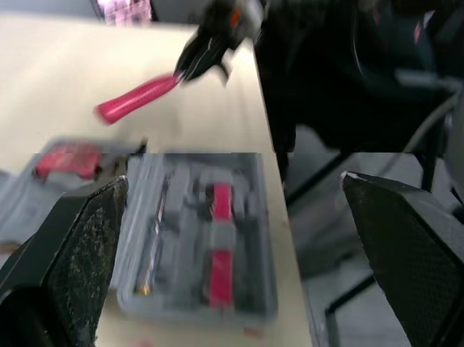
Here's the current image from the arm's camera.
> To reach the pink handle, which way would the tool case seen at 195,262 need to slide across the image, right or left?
Left
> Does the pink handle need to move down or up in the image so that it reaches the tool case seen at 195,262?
Down
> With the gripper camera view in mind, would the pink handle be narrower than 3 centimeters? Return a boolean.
True
